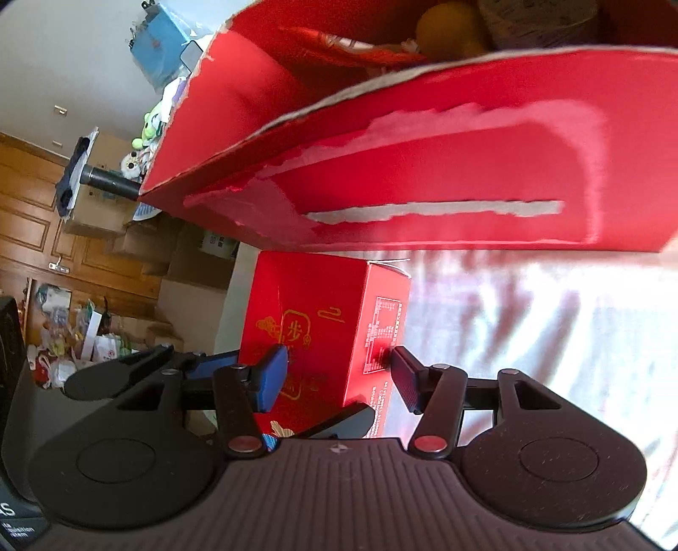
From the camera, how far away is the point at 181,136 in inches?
7.75

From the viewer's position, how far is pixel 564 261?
0.136 metres

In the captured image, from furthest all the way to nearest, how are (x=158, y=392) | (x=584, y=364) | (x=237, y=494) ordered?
(x=584, y=364), (x=158, y=392), (x=237, y=494)

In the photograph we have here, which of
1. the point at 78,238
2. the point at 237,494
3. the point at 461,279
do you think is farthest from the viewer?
the point at 78,238

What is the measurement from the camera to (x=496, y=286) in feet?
0.516

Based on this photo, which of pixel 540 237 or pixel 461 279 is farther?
pixel 461 279

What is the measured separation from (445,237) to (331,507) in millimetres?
140

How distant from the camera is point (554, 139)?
0.064 metres

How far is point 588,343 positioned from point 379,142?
0.138 metres

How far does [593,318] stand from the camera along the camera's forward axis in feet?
0.395

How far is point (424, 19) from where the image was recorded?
16.7cm

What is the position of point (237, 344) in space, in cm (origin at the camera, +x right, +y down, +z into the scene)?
(-9.6, 6.6, 28.2)

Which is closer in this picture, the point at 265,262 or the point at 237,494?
the point at 237,494

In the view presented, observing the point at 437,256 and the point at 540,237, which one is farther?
the point at 437,256

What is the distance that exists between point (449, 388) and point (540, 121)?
0.247 feet

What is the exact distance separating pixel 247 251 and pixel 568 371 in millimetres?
285

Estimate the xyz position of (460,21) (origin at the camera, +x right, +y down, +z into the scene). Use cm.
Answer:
(8.2, -17.0, 15.1)

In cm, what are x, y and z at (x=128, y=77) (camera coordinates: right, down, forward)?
(-71.5, -66.5, 73.6)

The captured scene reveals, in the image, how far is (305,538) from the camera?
0.110 ft

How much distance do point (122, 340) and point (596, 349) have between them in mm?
2161

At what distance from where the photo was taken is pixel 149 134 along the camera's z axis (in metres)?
0.746

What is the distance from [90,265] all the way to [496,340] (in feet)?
8.325

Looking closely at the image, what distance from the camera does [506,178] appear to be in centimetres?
8.9
